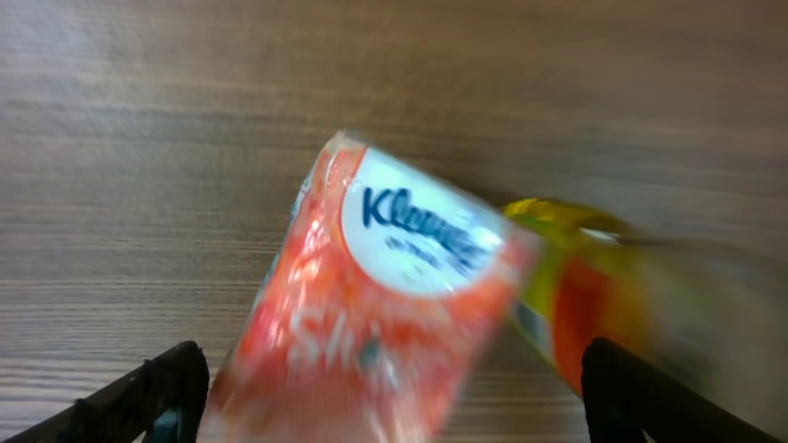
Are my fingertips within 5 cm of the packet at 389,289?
Yes
